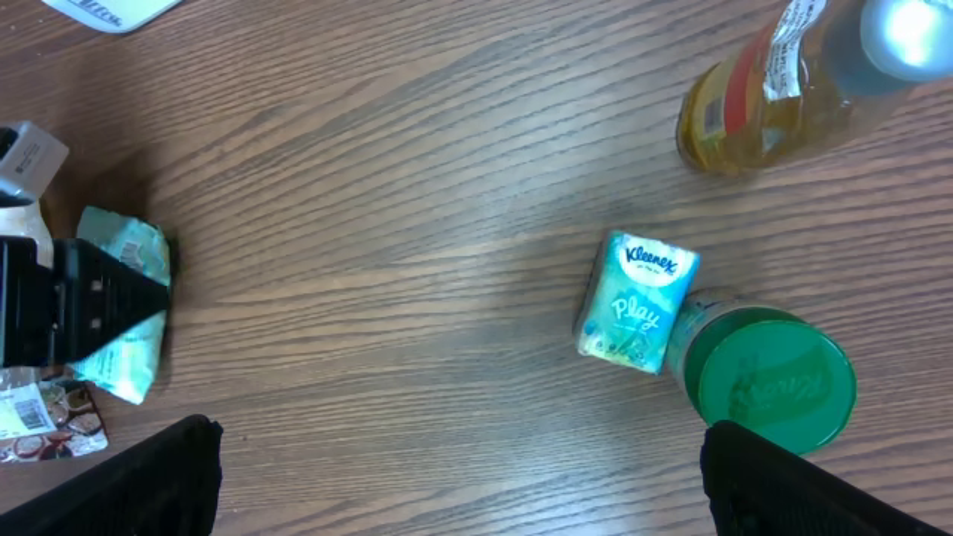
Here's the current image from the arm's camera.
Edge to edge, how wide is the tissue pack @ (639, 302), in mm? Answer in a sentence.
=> The width across the tissue pack @ (639, 302) works out to 50mm.
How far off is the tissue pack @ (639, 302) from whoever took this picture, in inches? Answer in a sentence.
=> Along the camera's viewing axis, the tissue pack @ (639, 302) is 10.6in out.
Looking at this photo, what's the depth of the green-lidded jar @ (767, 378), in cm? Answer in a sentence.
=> The camera sees the green-lidded jar @ (767, 378) at a depth of 21.4cm.
